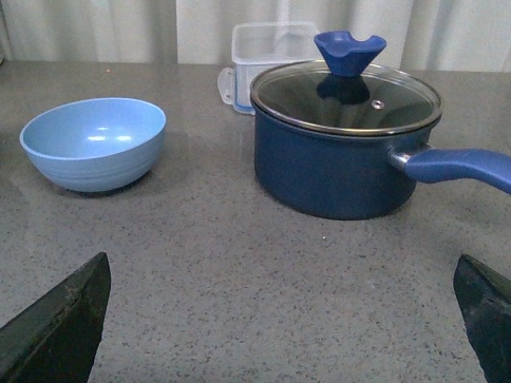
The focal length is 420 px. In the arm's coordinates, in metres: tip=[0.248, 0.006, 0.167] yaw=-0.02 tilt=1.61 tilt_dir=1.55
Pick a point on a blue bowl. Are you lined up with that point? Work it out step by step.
Blue bowl: pixel (94, 145)
Spot straight below the gripper: below the picture
Error right in the picture: about -0.168 m
Error up in the picture: about 0.337 m
Picture right, in the arm's axes = (cos(yaw), sin(yaw)) = (cos(-0.02), sin(-0.02)) = (1.000, -0.020)
Picture up, in the arm's axes = (-sin(yaw), cos(yaw)) = (0.020, 1.000)
Move = error right * picture right + error up * picture up = -0.168 * (1.000, -0.020) + 0.337 * (0.020, 1.000) = (-0.161, 0.340) m
Target = tip + move = (0.248, 0.006) + (-0.161, 0.340) = (0.087, 0.346) m
Distance to move = sqrt((-0.161)^2 + 0.340^2) = 0.376 m
Lined up (within 0.02 m)? 0.376 >= 0.02, so no
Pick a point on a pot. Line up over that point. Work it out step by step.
Pot: pixel (334, 138)
Spot straight below the gripper: below the picture
Error right in the picture: about 0.062 m
Error up in the picture: about 0.213 m
Picture right, in the arm's axes = (cos(yaw), sin(yaw)) = (cos(-0.02), sin(-0.02)) = (1.000, -0.020)
Picture up, in the arm's axes = (-sin(yaw), cos(yaw)) = (0.020, 1.000)
Move = error right * picture right + error up * picture up = 0.062 * (1.000, -0.020) + 0.213 * (0.020, 1.000) = (0.066, 0.212) m
Target = tip + move = (0.248, 0.006) + (0.066, 0.212) = (0.314, 0.218) m
Distance to move = sqrt(0.066^2 + 0.212^2) = 0.222 m
Already lined up (within 0.02 m)? 0.222 >= 0.02, so no
